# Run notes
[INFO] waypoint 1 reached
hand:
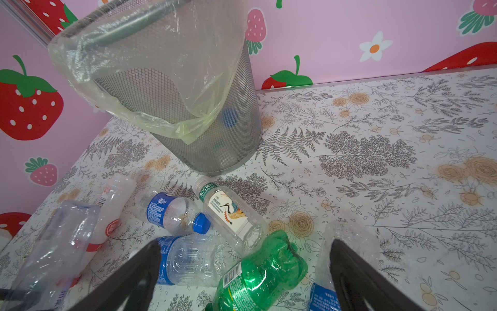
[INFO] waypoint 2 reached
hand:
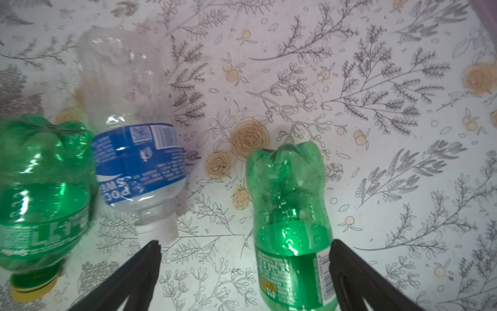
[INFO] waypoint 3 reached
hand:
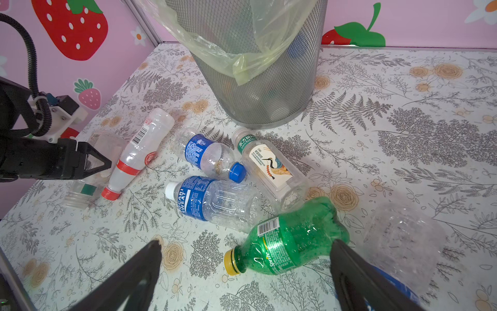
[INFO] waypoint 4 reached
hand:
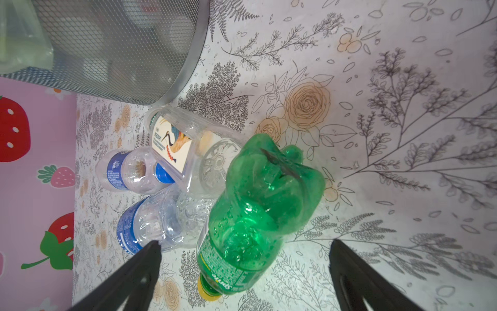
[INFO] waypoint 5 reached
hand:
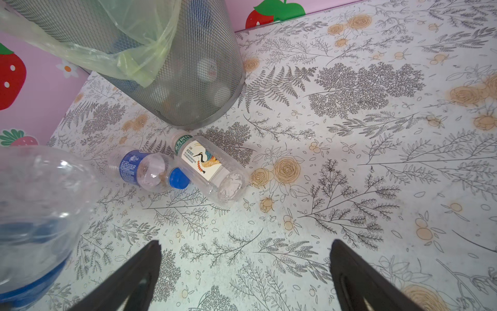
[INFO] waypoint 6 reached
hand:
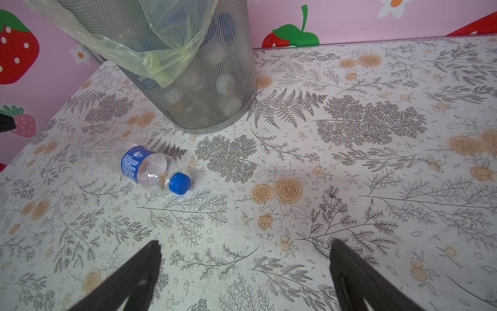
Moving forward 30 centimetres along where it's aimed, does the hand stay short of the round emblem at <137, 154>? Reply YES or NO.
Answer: NO
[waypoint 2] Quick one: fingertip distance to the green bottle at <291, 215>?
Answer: It measures 4.3 centimetres.
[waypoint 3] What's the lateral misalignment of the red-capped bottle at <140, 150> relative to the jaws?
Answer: Should be 21.6 centimetres left.
